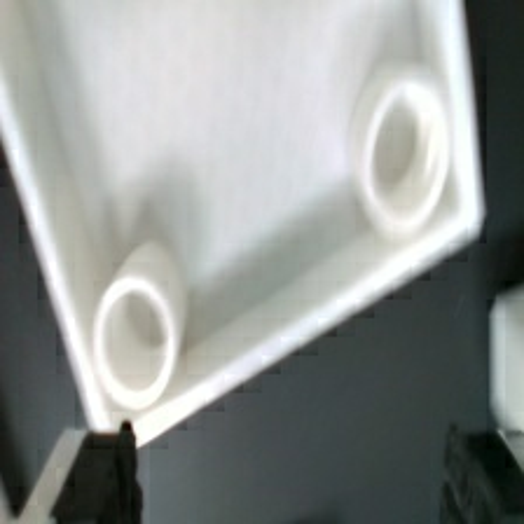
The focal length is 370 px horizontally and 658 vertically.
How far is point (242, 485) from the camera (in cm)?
19.8
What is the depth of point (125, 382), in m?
0.16
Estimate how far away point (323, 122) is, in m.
0.17
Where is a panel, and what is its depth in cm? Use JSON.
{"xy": [235, 164], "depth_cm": 16.8}
